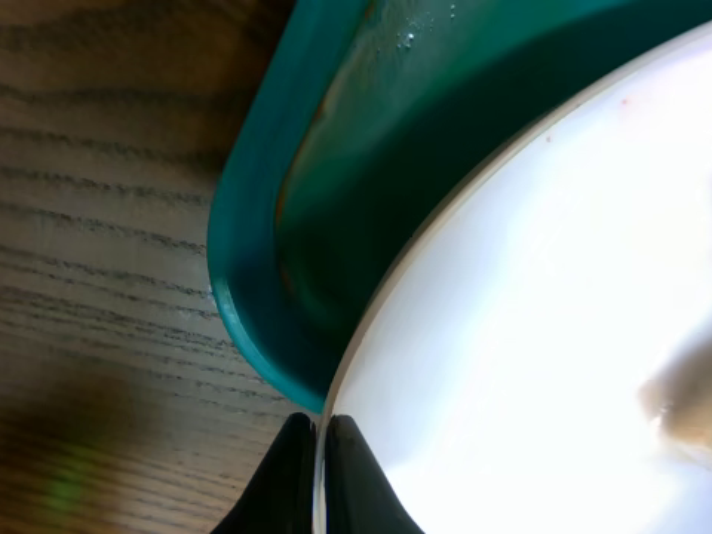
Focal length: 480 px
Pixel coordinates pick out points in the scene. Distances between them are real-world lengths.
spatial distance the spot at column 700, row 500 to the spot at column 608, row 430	4 centimetres.
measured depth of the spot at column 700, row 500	14 centimetres.
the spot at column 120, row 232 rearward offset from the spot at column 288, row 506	4 centimetres.
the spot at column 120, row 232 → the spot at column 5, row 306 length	4 centimetres.
